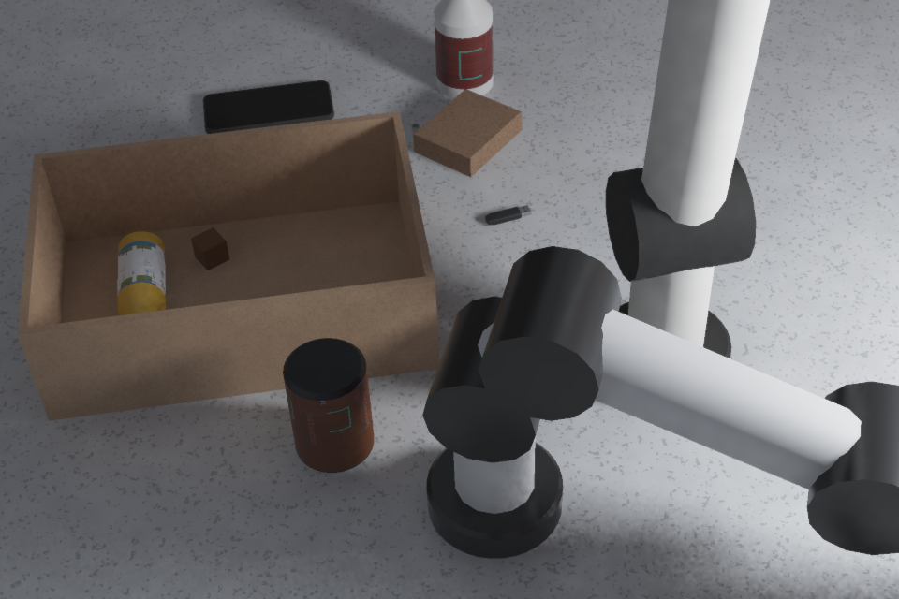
The estimated distance from the can at pixel (x=329, y=404) to the point at (x=67, y=403) is 0.9 feet.
The camera depth at the can at pixel (x=329, y=404) is 4.1 feet.
The distance from the camera to the point at (x=200, y=377) comes out to 4.4 feet.
The estimated depth of the USB stick at pixel (x=508, y=215) from the camera is 5.0 feet.
Between the point at (x=720, y=168) and the box at pixel (x=467, y=132), the one lying at greater depth is the box at pixel (x=467, y=132).
